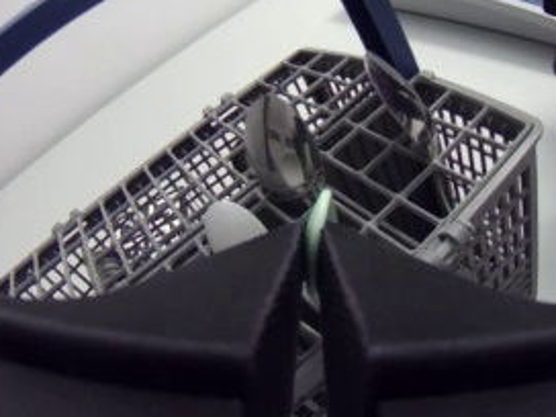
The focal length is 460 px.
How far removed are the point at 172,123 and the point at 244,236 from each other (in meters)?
0.42

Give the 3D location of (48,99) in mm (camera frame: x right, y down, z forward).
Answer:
(-343, -147, 614)

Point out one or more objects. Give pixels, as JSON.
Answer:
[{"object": "grey wire basket", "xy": [495, 199]}, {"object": "thin pale-green utensil handle", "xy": [319, 207]}]

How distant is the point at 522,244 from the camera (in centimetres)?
16.9

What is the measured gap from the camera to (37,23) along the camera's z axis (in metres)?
0.11

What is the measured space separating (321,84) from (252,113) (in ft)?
0.22

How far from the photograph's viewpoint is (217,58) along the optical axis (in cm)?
58.9

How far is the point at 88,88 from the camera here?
2.105 feet

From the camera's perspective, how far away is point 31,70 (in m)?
0.58

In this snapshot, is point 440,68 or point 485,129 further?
point 440,68

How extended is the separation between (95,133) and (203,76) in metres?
0.17

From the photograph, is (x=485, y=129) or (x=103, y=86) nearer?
(x=485, y=129)

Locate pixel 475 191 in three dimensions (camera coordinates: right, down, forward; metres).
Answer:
(0.059, -0.004, 0.130)

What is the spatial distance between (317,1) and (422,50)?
24.8cm

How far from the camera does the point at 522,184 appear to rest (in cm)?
15.3

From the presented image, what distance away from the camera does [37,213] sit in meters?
0.51

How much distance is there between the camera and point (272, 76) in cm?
23.7

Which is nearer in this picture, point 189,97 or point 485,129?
point 485,129
